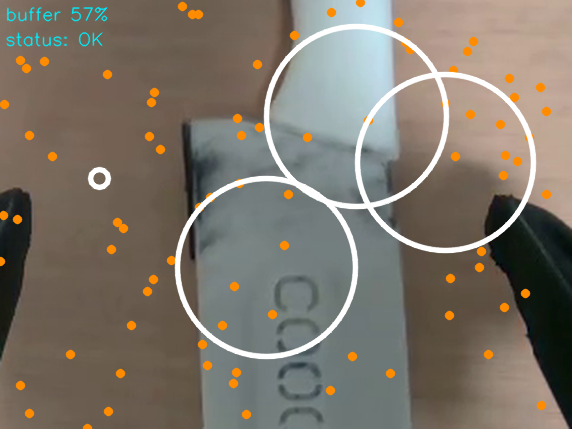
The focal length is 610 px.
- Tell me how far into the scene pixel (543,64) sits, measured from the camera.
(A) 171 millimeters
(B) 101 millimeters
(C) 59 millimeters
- A
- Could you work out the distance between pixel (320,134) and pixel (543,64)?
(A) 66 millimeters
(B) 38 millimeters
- A
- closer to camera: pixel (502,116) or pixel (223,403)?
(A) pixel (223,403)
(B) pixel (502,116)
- A
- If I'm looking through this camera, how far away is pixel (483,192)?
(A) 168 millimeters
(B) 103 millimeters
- A
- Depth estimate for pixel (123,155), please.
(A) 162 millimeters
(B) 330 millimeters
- A
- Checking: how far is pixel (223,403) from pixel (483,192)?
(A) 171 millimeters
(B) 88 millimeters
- B
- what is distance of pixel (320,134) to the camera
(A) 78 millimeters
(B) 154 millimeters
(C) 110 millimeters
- B
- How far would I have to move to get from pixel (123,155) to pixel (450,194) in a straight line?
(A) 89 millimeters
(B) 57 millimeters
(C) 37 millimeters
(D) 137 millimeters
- A
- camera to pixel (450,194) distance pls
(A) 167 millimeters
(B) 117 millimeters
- A
